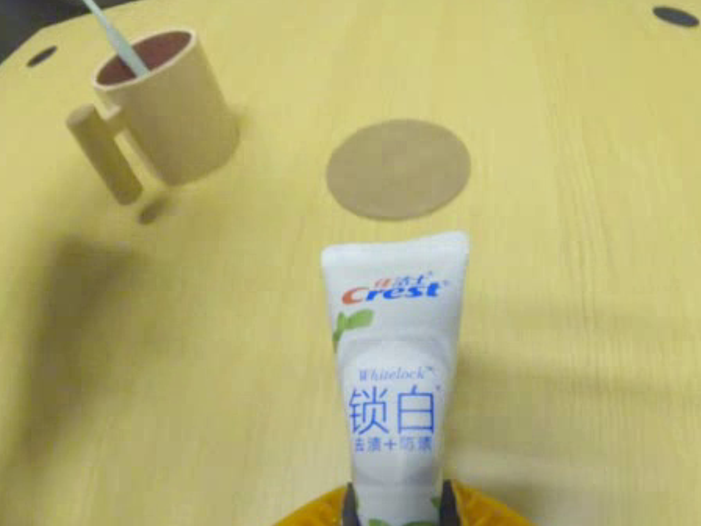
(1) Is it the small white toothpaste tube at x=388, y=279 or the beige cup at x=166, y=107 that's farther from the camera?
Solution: the beige cup
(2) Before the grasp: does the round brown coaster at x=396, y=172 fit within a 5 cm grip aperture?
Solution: no
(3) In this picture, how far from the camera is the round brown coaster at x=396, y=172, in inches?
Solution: around 11.5 in
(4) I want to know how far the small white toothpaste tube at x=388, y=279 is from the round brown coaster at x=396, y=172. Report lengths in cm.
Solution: around 16.4 cm
